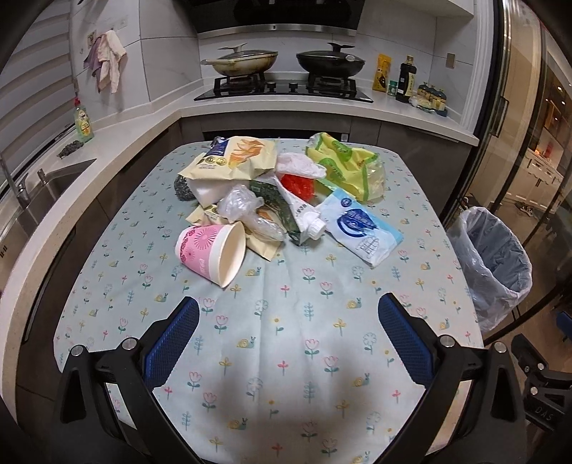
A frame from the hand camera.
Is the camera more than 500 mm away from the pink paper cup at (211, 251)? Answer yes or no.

no

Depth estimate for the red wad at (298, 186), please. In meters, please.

0.349 m

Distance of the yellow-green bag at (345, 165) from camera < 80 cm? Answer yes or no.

yes

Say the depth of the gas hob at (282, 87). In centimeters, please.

86.5 cm

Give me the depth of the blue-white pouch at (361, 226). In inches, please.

12.8 in

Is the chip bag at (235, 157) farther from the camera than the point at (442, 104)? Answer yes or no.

no

